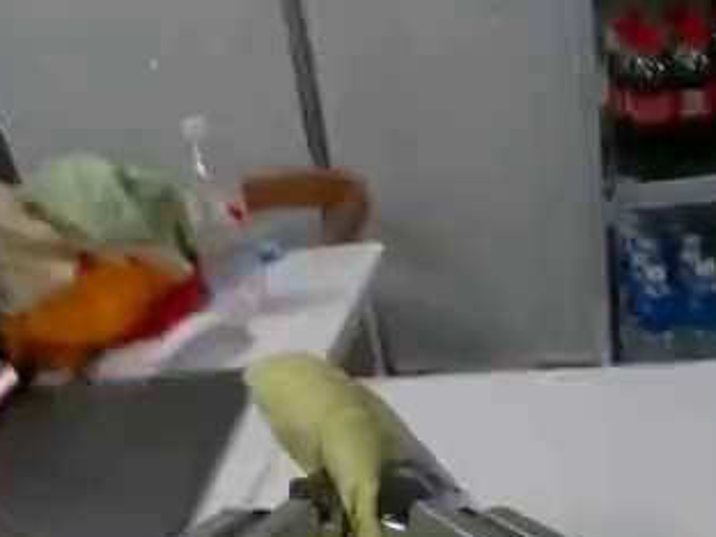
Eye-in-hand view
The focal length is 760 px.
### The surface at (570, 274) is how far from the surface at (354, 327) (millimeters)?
Roughly 1239 mm.

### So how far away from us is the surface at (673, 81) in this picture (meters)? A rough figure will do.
Roughly 1.23 m.

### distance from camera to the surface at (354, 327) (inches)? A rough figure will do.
Roughly 33 in.

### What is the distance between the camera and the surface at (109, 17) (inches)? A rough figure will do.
Roughly 78 in.

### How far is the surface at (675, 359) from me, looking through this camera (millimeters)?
Roughly 1359 mm.

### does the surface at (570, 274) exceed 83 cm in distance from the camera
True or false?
True.

